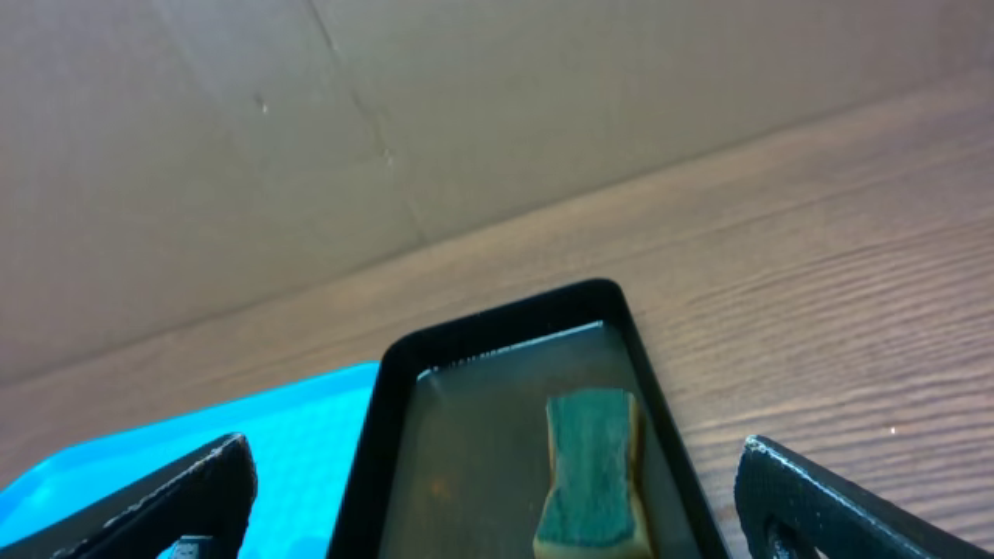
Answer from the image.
<question>Relative to the claw's center line in the wrist camera, how far up or down is the sponge at (592,525)? Reply in plain English.</question>
<answer>On the wrist cam picture, the sponge at (592,525) is away from where the fingers aim, vertically, by 12.5 centimeters down.</answer>
<question>How does the arm need to move the fingertips, in the gripper frame, to reach the black tray at (446,489)? Reply in plain English.</question>
<answer>Relative to the gripper's fingertips, the black tray at (446,489) is positioned 2.9 centimeters left, 17.7 centimeters down and 15.6 centimeters forward.</answer>
<question>How far is the sponge at (592,525) displaced sideways from the gripper fingers? Reply in plain English.</question>
<answer>The lateral move that lines the hand up with the sponge at (592,525) is 4.5 centimeters right.</answer>
